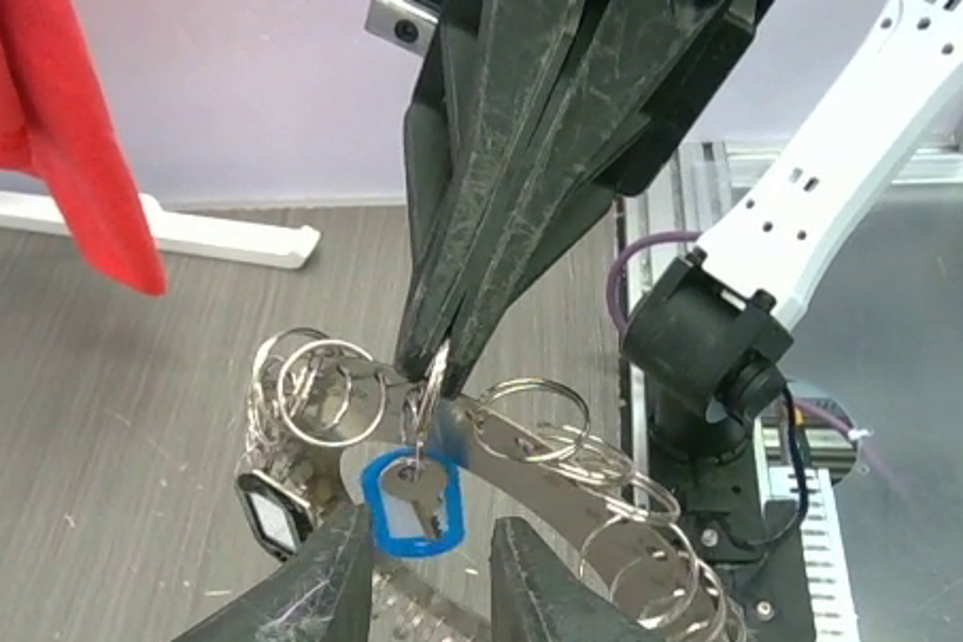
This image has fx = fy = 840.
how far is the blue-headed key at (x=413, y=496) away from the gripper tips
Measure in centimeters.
1.7 cm.

